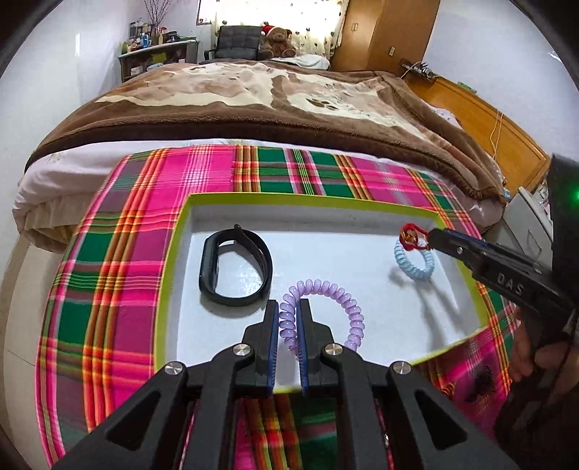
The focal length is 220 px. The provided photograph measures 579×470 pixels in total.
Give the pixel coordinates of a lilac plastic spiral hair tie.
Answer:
(325, 308)

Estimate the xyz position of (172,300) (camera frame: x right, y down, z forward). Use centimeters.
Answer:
(-7.8, 3.6, 13.8)

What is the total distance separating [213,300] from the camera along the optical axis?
0.150 m

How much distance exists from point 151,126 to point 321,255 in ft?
1.389

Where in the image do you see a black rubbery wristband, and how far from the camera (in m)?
[235, 269], 0.176 m

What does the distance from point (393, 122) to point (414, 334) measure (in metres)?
0.924

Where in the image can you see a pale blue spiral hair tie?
[414,261]

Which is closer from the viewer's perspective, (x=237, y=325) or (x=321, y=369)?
(x=321, y=369)

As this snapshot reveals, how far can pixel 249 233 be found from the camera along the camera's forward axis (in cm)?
17.8

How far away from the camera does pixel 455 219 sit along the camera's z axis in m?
0.284

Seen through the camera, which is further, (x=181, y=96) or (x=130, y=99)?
(x=181, y=96)

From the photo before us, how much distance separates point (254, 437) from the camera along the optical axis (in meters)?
0.105

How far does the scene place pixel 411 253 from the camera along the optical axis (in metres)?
0.218

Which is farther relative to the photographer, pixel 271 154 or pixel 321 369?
pixel 271 154

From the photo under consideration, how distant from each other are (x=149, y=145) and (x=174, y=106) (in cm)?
24.3

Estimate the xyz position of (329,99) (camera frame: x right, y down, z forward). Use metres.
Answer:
(0.185, -0.637, 0.781)

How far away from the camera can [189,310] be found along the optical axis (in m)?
0.149

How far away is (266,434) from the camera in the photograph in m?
0.107

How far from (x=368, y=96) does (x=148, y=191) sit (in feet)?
4.347

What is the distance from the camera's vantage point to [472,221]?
0.296 m
